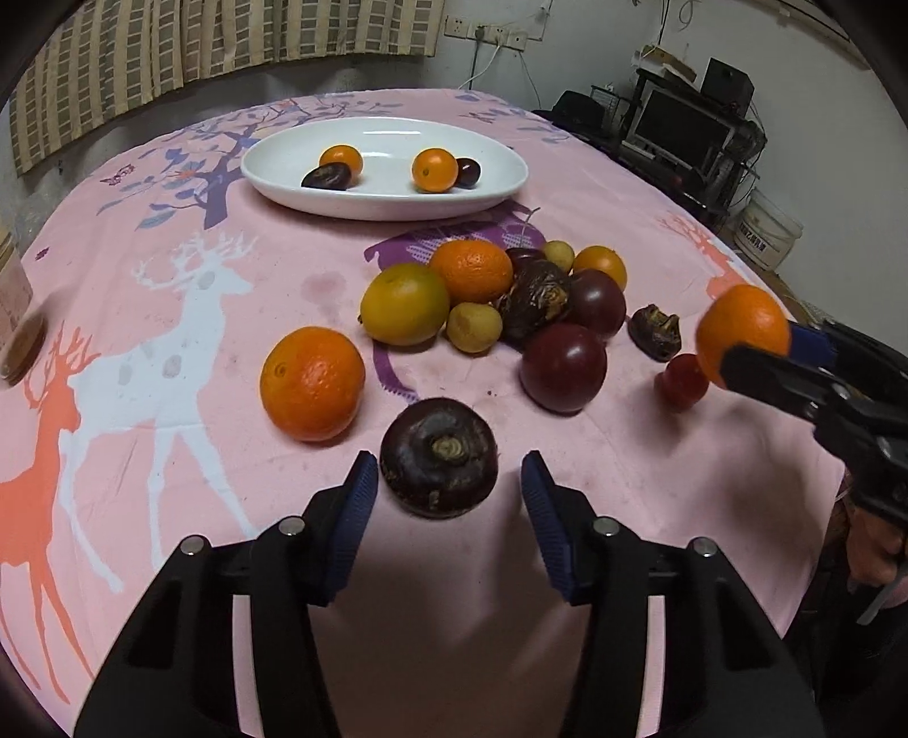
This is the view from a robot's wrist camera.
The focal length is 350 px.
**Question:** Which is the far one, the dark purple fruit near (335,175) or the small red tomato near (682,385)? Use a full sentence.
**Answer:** Between the dark purple fruit near (335,175) and the small red tomato near (682,385), the more distant from the lens is the dark purple fruit.

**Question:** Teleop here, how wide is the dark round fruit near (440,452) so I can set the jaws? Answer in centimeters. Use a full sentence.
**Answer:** The dark round fruit near (440,452) is approximately 4.1 cm in width.

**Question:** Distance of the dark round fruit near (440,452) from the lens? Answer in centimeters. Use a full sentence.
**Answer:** Along the camera's viewing axis, the dark round fruit near (440,452) is 11.7 cm out.

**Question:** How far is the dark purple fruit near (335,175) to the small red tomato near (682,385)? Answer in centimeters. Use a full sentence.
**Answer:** The direct distance between the dark purple fruit near (335,175) and the small red tomato near (682,385) works out to 25.3 cm.

